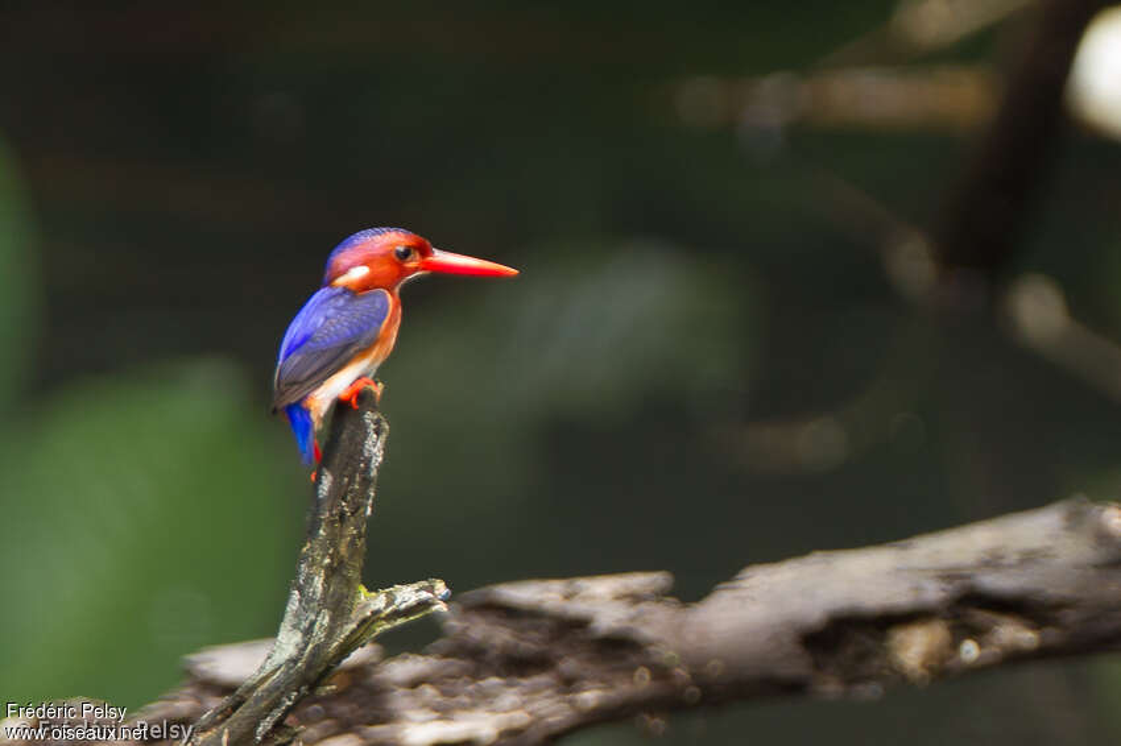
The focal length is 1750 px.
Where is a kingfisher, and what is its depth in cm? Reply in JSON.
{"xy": [355, 323], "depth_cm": 51.4}
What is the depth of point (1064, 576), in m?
0.600
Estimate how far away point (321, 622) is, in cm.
52.0
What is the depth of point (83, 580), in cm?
52.4
